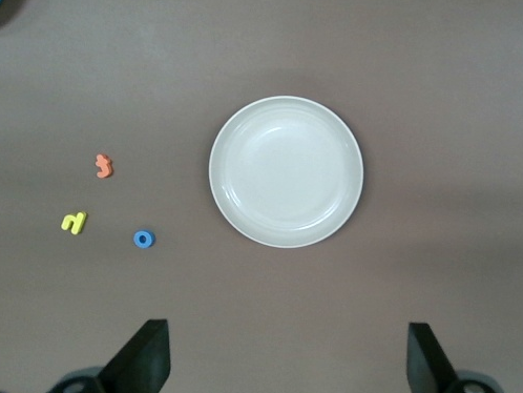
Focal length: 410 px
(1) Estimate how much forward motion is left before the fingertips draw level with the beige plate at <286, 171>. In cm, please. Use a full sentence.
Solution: The gripper's remaining advance to be level with the beige plate at <286, 171> is 38.3cm.
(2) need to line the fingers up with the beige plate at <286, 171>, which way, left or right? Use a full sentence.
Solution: From the hand's current position, the beige plate at <286, 171> is to the left.
